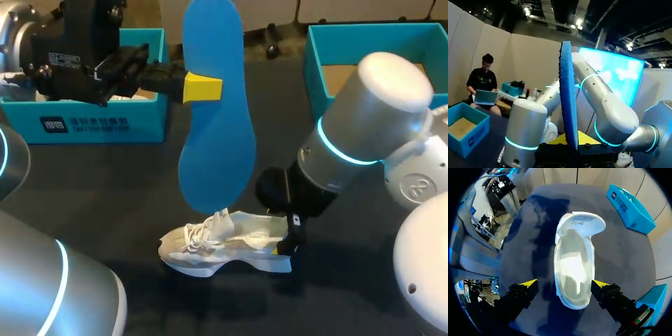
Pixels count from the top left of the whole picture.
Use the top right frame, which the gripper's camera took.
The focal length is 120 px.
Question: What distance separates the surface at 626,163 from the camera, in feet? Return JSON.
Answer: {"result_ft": 5}

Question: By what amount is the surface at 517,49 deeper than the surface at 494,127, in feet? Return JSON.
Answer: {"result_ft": 6}

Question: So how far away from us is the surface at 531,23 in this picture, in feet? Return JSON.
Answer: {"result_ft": 20}

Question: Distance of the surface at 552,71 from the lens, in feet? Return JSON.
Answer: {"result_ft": 8}

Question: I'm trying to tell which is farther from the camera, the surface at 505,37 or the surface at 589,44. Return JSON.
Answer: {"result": "surface at 589,44"}

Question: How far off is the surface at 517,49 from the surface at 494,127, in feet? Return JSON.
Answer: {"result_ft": 7}

